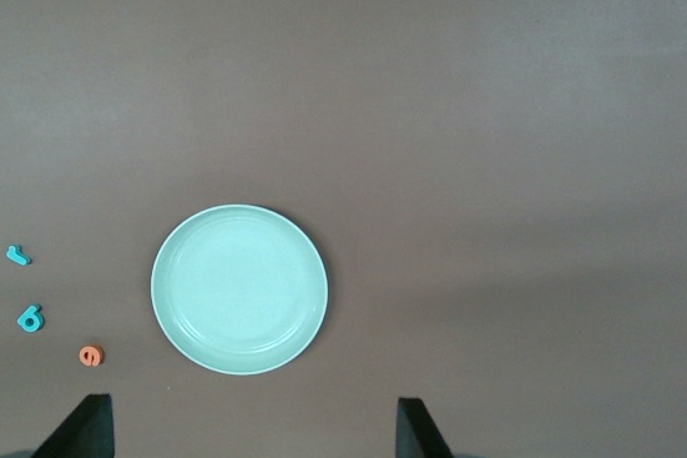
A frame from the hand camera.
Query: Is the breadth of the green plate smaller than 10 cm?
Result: No.
